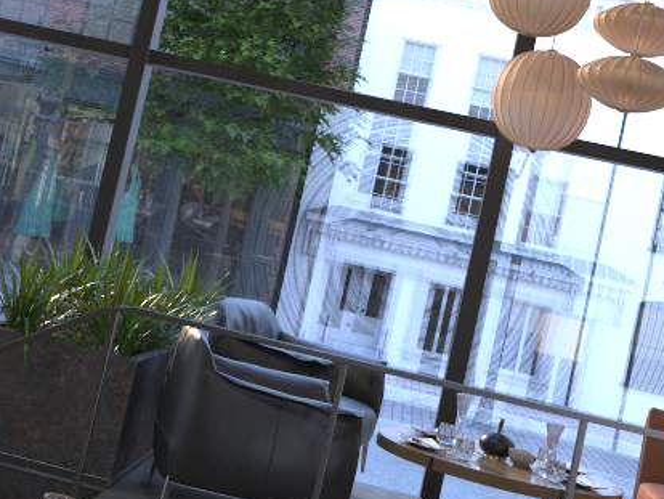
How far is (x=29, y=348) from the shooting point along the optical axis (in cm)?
600

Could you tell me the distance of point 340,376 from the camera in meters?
4.60

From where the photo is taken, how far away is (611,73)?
6.20 meters

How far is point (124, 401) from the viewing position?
597cm

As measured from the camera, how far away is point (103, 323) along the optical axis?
6136 millimetres

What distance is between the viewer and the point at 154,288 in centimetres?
688

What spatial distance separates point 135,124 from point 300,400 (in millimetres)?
2812

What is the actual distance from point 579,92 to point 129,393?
8.17 ft

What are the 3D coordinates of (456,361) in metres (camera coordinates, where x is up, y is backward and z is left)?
(-0.59, -7.71, -0.65)

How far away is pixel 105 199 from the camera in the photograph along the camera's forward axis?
782 centimetres

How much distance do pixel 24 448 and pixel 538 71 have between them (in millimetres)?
2859

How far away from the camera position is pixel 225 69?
7.84 meters

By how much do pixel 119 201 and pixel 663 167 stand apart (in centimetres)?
297

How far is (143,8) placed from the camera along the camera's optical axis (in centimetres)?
782

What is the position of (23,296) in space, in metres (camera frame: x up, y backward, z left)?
(-0.20, -5.91, 1.29)

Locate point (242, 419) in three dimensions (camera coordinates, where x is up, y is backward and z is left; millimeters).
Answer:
(-658, -5615, 350)
